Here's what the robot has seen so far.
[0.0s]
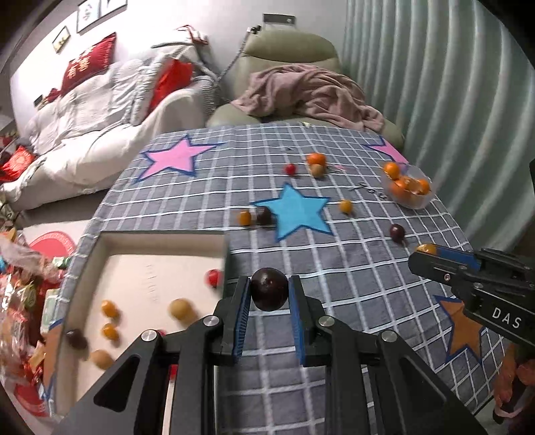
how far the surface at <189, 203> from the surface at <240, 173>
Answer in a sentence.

As the crow flies, the surface at <189, 203> to the surface at <240, 173> is 119 millimeters.

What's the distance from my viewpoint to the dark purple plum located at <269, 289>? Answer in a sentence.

The estimated depth of the dark purple plum located at <269, 289> from the camera is 116 millimeters.

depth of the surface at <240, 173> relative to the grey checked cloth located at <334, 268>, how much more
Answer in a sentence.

Behind the grey checked cloth located at <334, 268>, at a greater camera distance, sits the surface at <240, 173>, by 139 millimeters.

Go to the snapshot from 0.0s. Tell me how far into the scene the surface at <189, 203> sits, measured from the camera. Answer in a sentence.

The range from the camera to the surface at <189, 203> is 330 millimeters.

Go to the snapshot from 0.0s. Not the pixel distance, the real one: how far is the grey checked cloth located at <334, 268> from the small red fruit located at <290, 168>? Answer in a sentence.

The vector from the grey checked cloth located at <334, 268> to the small red fruit located at <290, 168> has a length of 213 millimeters.

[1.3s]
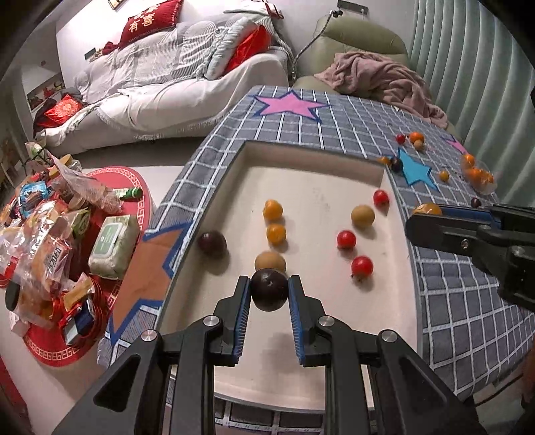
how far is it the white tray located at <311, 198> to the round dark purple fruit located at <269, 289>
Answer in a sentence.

Going straight from the white tray located at <311, 198> to the round dark purple fruit located at <269, 289> covers 163 millimeters.

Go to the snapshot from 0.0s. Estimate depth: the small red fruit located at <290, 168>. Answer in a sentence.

The camera is separated from the small red fruit located at <290, 168> by 380 millimeters.

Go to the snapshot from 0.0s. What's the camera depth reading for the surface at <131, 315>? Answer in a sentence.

The z-distance from the camera to the surface at <131, 315> is 191 millimeters.

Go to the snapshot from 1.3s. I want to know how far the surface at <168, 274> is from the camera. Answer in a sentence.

The surface at <168, 274> has a depth from the camera of 188 millimeters.

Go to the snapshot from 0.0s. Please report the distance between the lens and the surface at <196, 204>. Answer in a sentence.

The range from the camera to the surface at <196, 204> is 329 millimeters.

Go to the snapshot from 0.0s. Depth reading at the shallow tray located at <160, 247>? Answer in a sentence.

The camera sees the shallow tray located at <160, 247> at a depth of 255 millimeters.

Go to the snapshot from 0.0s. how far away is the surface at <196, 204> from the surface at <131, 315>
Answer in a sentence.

The segment joining the surface at <131, 315> and the surface at <196, 204> has a length of 204 millimeters.

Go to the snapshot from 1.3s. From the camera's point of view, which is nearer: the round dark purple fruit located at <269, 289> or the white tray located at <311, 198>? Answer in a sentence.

In the comparison between the round dark purple fruit located at <269, 289> and the white tray located at <311, 198>, the closer to the camera is the round dark purple fruit.

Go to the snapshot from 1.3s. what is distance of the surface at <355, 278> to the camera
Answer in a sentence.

Measured from the camera, the surface at <355, 278> is 188 millimeters away.

